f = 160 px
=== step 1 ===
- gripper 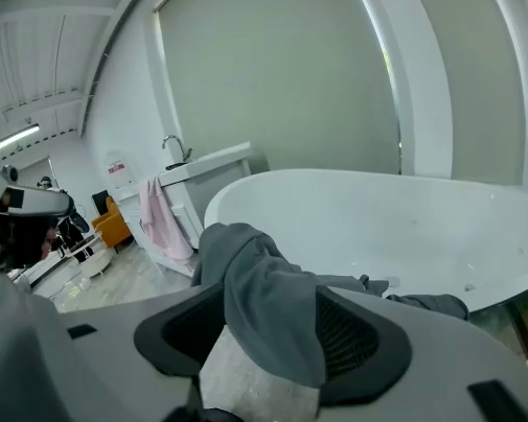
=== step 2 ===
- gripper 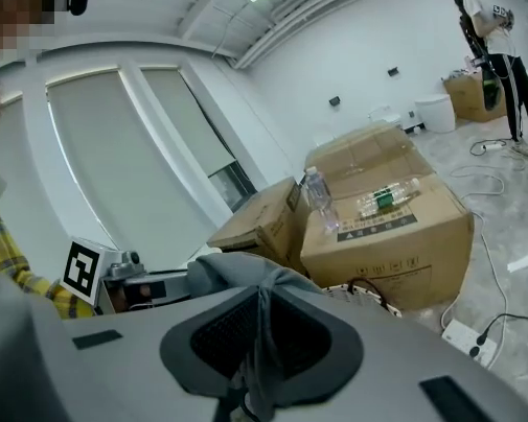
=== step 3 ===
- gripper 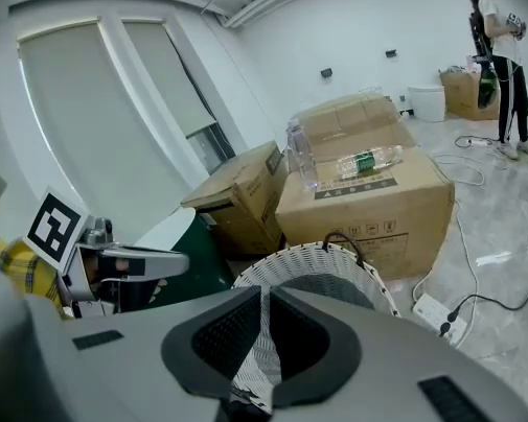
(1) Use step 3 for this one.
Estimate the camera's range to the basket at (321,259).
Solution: 39.5 cm
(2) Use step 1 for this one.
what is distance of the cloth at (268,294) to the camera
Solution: 14.4 cm
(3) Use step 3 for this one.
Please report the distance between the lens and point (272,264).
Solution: 44.4 cm
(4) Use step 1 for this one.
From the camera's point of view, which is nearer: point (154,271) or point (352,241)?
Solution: Point (352,241)
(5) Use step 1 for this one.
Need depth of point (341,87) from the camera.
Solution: 62.7 cm
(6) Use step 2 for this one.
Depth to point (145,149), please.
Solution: 113.0 cm
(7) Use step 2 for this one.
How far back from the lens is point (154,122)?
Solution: 113.6 cm
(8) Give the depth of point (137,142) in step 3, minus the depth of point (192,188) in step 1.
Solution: 42.9 cm
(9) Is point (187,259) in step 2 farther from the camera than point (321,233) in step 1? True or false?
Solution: True
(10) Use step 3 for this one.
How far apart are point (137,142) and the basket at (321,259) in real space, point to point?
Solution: 143.1 cm
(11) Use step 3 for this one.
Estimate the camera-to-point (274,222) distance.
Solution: 88.5 cm
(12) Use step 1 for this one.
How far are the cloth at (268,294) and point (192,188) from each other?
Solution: 51.7 cm
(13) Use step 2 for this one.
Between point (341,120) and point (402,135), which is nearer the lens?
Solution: Point (402,135)
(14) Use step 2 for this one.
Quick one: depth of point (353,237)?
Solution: 44.5 cm
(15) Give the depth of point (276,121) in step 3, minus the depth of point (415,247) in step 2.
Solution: 212.7 cm
